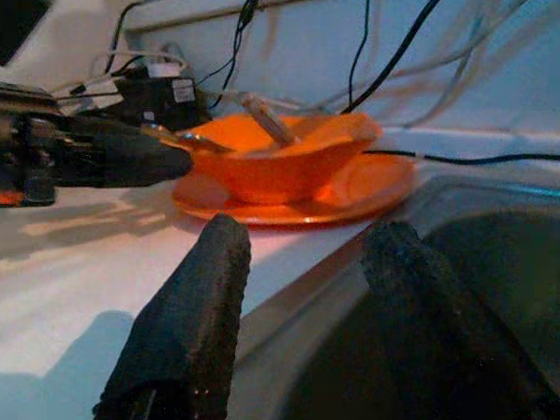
The distance between the lens and the surface at <415, 241> is 3.4 inches.
The distance between the lens and the surface at <90, 246> is 10.5 inches.
The distance between the lens and the surface at <309, 203> is 11.3 inches.
The distance between the lens and the surface at <533, 79> is 13.5 inches.
The distance between the lens and the surface at <141, 228> is 11.3 inches.
The distance between the lens and the surface at <351, 92> is 17.7 inches.
